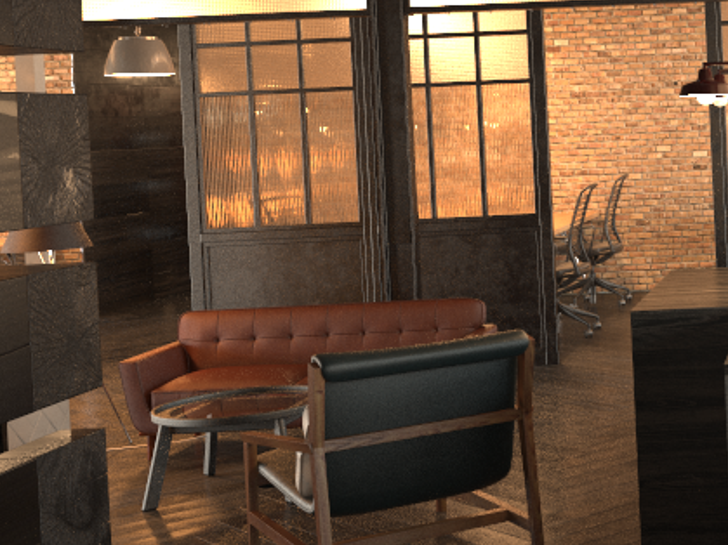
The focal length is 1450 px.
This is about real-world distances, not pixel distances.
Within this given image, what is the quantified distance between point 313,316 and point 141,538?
74.7 inches

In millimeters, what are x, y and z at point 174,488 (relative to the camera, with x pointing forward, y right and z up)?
(6887, -729, -905)

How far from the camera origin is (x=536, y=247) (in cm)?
916

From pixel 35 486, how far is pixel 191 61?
252 inches

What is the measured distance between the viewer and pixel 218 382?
7.40 metres

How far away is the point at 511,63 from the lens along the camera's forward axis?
358 inches

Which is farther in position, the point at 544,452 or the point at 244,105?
the point at 244,105

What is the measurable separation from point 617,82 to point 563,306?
9.80 feet

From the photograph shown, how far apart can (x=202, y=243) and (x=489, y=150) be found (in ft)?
6.02

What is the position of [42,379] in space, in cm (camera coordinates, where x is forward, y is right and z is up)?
(353, -64, -22)

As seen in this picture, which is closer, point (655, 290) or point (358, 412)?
point (358, 412)

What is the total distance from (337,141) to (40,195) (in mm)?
5982

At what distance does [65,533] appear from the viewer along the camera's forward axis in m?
3.62

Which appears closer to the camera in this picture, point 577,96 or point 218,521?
point 218,521

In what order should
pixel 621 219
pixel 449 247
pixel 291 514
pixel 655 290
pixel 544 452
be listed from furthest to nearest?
1. pixel 621 219
2. pixel 449 247
3. pixel 544 452
4. pixel 291 514
5. pixel 655 290

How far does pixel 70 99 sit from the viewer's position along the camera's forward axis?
3.65 metres

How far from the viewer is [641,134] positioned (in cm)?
1257

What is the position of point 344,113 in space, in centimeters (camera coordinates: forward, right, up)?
(943, -11, 98)

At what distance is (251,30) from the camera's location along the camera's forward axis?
955 cm

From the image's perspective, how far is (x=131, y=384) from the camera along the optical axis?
7.50 metres

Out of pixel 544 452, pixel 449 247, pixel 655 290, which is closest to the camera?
pixel 655 290

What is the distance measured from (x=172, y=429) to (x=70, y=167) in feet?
9.89

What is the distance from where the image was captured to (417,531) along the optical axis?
202 inches
